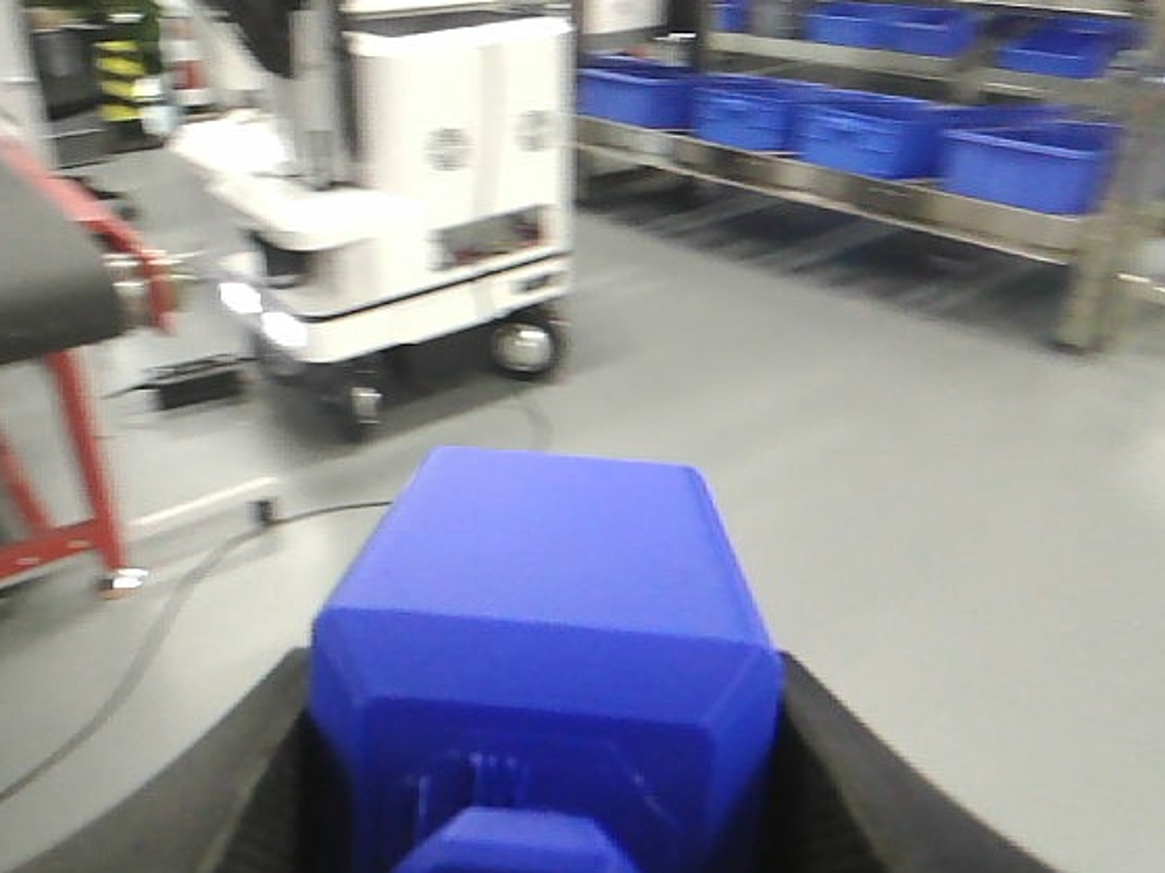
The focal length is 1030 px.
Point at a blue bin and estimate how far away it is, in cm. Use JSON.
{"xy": [540, 655], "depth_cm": 9.6}
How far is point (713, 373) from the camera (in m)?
2.624
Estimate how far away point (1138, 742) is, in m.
1.497
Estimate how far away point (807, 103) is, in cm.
305.1
